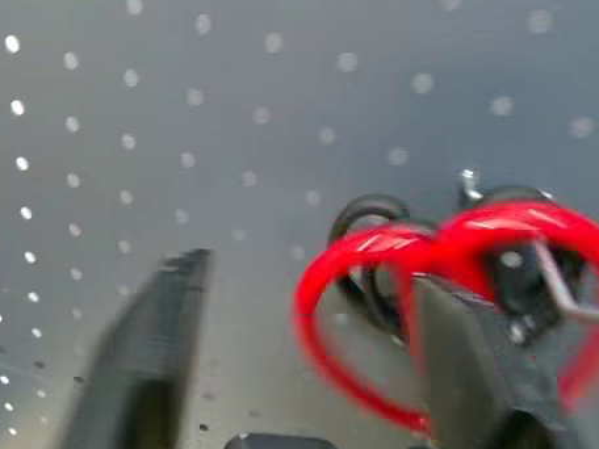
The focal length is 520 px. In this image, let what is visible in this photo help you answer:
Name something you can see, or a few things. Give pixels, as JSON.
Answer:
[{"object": "metal hook", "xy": [573, 302]}]

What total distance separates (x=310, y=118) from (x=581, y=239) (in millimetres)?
91

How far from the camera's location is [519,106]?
161 millimetres

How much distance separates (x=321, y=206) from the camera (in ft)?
0.636

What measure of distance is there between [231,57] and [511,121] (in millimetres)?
93

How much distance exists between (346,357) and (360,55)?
0.409ft

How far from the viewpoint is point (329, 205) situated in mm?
193

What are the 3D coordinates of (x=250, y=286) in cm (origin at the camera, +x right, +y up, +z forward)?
(-2.2, -2.7, 22.1)

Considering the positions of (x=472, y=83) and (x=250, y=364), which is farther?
(x=250, y=364)

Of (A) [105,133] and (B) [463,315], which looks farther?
(A) [105,133]

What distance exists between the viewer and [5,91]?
206 millimetres

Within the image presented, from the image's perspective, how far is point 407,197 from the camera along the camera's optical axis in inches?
7.22

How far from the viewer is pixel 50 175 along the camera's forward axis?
220 mm

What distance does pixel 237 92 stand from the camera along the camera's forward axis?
18.2 centimetres

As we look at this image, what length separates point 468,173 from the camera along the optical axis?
174 mm

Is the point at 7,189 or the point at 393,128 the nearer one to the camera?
the point at 393,128

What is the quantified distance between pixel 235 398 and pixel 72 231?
0.374 feet

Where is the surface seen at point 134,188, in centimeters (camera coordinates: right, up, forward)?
(-6.9, 1.5, 21.2)
